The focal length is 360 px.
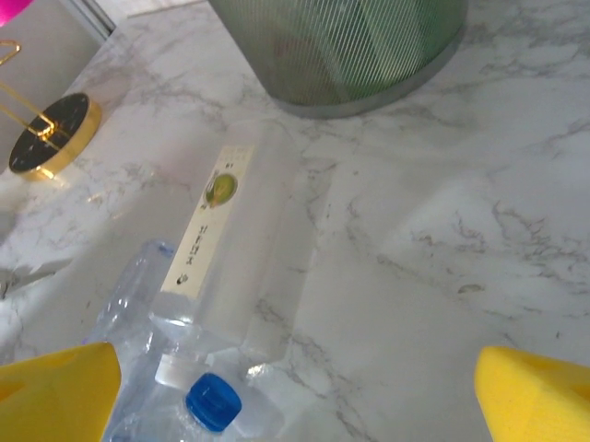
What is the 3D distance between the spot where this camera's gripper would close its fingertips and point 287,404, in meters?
0.159

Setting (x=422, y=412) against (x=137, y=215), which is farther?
(x=137, y=215)

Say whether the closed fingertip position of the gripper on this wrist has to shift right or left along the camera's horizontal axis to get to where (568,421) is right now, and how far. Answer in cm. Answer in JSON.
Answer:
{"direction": "right", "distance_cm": 4.8}

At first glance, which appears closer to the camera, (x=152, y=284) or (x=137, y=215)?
(x=152, y=284)

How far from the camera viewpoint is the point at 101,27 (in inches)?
28.38

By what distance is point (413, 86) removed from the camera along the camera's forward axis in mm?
314

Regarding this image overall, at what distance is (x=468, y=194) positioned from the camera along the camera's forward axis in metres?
0.252

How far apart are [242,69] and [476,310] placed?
37.5 centimetres

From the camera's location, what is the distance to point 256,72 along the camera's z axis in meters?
0.346

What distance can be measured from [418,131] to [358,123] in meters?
0.055

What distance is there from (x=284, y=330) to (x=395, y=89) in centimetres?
21.9

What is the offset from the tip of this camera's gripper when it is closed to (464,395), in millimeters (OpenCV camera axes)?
(92, 58, 104)

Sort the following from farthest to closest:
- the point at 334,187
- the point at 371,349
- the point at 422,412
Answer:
the point at 334,187 → the point at 371,349 → the point at 422,412

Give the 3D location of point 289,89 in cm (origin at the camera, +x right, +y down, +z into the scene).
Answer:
(-0.5, -12.3, 33.2)

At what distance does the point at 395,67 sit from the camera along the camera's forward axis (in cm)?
29.2

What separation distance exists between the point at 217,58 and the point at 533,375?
0.505 m

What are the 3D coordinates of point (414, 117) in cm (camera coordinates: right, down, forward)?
(10.1, -9.0, 30.4)

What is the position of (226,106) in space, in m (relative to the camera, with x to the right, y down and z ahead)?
(-0.079, -0.137, 0.420)

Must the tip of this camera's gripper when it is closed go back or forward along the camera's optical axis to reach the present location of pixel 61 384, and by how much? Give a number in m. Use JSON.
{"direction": "back", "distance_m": 0.021}

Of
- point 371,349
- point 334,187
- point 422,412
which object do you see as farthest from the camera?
point 334,187

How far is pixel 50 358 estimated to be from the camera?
8.1cm

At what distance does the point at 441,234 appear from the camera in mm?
246

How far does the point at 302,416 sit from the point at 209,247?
0.403 feet

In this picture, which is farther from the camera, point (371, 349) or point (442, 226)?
point (442, 226)

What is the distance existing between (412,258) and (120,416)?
246mm

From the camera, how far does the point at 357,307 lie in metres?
0.244

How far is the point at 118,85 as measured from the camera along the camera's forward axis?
0.564m
